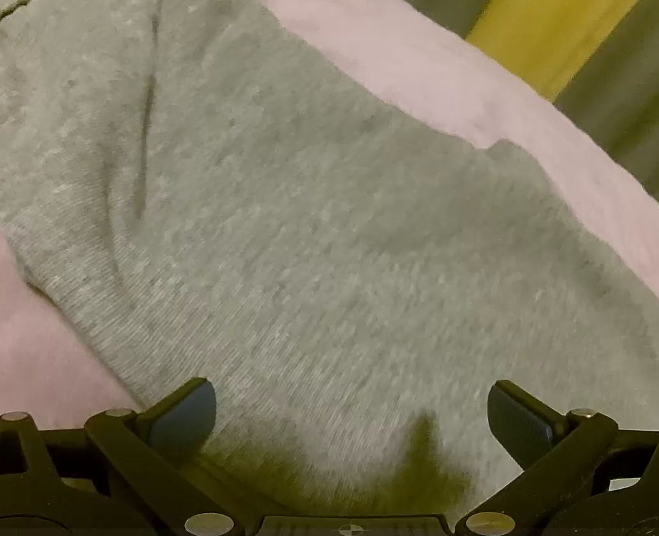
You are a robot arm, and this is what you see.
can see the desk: No
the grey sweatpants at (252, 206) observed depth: 0.20 meters
